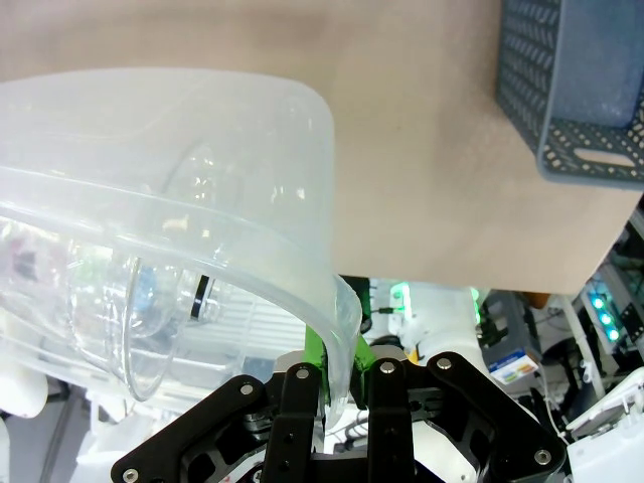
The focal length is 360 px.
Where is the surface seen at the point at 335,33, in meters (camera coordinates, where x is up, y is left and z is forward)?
(0.197, -0.012, 0.295)

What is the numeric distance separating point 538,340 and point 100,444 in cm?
187.0

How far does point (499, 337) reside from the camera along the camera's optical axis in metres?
1.575

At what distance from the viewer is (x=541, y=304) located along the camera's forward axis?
1.694 meters

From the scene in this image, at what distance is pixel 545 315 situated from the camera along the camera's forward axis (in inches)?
74.90

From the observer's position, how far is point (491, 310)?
1.727 metres

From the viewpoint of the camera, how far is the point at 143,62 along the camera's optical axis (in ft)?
1.014

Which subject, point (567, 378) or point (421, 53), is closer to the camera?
point (421, 53)

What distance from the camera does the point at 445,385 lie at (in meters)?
0.100

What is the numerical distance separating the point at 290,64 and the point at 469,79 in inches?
6.93

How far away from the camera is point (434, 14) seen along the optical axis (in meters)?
0.274

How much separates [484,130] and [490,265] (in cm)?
20.8

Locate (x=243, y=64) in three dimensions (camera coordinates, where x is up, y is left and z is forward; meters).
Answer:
(0.178, 0.077, 0.316)

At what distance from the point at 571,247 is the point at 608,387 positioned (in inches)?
53.05

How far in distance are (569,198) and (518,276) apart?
0.147 m

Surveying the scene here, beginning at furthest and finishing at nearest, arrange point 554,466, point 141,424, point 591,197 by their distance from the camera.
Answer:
1. point 141,424
2. point 591,197
3. point 554,466

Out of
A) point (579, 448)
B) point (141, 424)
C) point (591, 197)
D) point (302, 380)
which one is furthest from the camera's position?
point (579, 448)

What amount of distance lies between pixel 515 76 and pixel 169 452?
351mm

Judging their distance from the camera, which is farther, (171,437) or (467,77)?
(467,77)

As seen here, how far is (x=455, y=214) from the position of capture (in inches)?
16.81

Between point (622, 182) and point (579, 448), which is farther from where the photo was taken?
point (579, 448)

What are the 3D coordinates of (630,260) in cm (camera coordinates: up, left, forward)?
(-4.8, -139.1, 123.0)

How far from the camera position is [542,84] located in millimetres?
219
